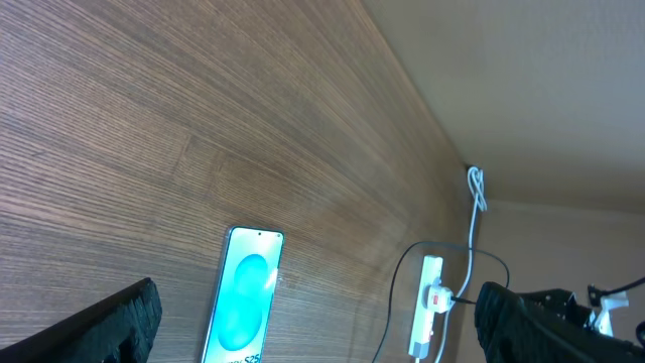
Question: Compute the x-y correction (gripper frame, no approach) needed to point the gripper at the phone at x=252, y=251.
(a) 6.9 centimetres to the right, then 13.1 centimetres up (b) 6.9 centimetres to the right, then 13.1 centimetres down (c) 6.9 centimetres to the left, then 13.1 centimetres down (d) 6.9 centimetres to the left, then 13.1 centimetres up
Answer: (c)

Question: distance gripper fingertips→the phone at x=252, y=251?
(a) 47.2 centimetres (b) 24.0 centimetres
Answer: (b)

